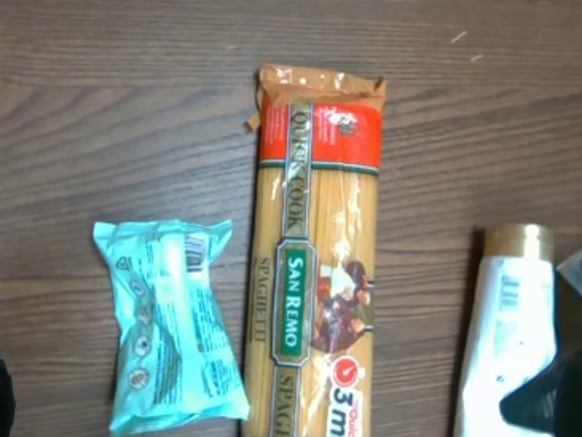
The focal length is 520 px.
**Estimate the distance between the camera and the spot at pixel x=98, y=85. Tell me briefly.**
Estimated at 34.1 centimetres.

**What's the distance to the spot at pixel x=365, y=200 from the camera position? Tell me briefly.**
35.2 centimetres from the camera.

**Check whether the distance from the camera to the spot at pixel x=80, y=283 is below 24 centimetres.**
no

